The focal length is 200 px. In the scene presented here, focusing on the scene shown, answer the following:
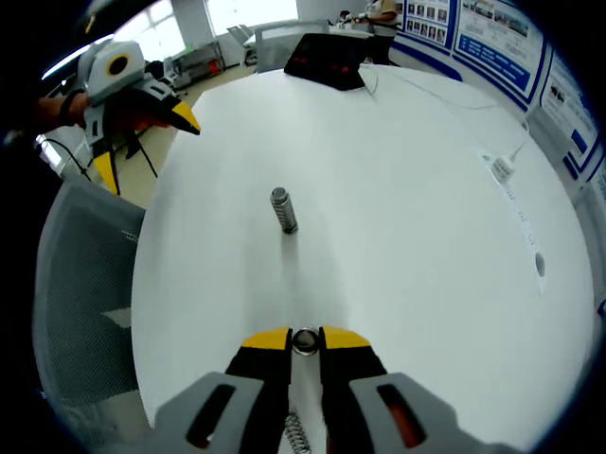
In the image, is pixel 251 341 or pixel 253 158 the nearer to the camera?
pixel 251 341

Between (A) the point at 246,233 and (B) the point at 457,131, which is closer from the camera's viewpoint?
(A) the point at 246,233

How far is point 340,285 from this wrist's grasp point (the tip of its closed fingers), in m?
0.054

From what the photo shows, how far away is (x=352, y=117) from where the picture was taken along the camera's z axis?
28.1 cm

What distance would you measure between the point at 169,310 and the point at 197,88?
4.091m

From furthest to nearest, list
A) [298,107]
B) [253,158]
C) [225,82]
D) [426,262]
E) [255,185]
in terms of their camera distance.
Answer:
[225,82] → [298,107] → [253,158] → [255,185] → [426,262]

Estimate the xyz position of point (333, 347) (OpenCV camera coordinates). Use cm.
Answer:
(1.2, 5.1, 7.9)

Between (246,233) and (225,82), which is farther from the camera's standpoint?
(225,82)

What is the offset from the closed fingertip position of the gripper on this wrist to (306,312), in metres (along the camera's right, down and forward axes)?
(-0.004, 0.005, 0.036)

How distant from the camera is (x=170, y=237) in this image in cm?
20.8

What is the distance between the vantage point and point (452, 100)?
33.2cm

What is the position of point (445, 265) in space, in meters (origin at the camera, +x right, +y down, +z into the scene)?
(0.142, 0.032, 0.165)

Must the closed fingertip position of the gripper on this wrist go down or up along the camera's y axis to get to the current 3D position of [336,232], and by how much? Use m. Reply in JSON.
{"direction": "up", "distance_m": 0.064}

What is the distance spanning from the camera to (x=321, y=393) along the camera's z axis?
12.7 centimetres

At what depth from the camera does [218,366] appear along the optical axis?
142mm

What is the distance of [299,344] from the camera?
3.82 inches

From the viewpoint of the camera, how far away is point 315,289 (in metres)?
0.170

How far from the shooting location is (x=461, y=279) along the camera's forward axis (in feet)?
0.512

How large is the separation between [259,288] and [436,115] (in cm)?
43.6

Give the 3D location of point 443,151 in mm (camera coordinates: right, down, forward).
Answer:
(214, -129, 237)

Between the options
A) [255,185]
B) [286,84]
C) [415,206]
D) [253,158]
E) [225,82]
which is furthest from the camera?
[225,82]

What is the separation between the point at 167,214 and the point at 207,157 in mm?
108

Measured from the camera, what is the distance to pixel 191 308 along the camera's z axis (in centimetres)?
16.8

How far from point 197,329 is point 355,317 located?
15.0 centimetres

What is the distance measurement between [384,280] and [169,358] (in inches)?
9.32

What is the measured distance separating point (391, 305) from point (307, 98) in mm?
375

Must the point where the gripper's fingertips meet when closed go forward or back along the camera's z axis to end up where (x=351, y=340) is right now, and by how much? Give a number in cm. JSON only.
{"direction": "back", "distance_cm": 4.2}
